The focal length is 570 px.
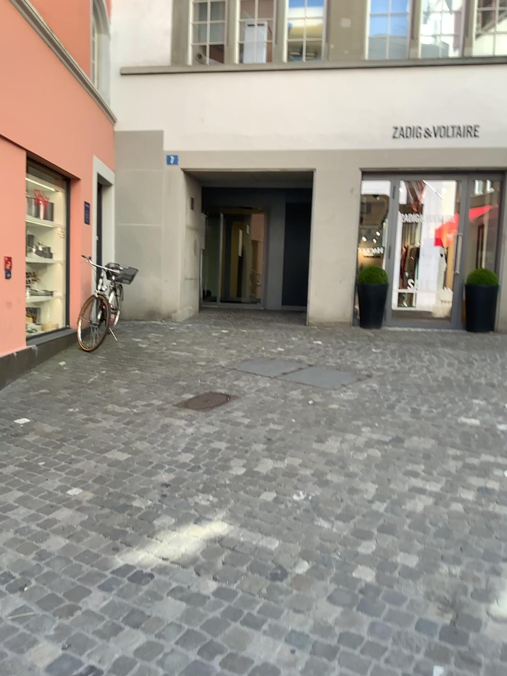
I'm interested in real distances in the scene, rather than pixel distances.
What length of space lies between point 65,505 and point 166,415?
1505mm

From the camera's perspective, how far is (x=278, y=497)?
3.02 metres

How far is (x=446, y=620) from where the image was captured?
2073 mm

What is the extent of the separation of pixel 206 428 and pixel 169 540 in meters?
1.52

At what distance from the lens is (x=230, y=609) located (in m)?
2.12

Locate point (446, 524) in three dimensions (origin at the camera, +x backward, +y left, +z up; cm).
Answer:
(-274, -93, -90)

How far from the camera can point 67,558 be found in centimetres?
245

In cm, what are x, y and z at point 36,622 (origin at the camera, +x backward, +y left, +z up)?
(-206, 78, -103)

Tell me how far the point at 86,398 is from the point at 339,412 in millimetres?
2095

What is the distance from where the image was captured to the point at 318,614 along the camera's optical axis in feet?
6.89

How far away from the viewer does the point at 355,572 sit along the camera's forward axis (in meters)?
2.36

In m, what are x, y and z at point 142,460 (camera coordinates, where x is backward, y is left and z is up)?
(-3.51, 0.68, -0.76)

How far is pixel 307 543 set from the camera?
102 inches

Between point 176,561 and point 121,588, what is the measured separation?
0.88 ft

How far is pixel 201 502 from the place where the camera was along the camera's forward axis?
296 cm

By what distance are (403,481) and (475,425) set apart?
1182 mm

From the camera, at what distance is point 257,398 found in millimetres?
4787

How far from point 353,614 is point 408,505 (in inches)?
37.2
